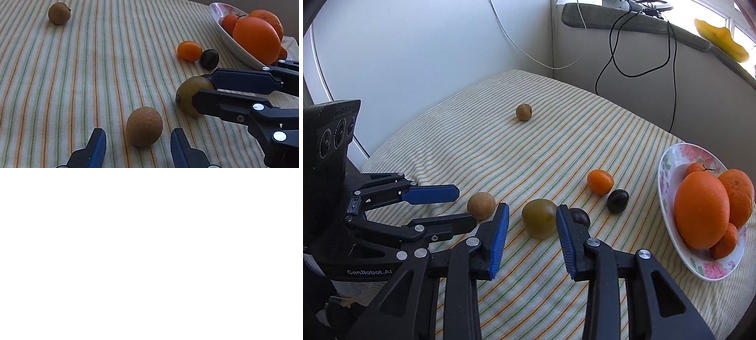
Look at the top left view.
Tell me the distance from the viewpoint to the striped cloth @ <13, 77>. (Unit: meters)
0.141 meters.

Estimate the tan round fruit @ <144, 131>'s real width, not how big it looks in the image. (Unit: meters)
0.025 meters.

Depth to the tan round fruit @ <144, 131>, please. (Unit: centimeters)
12.5 centimeters.

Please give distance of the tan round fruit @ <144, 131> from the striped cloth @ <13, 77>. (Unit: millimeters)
115 millimeters.

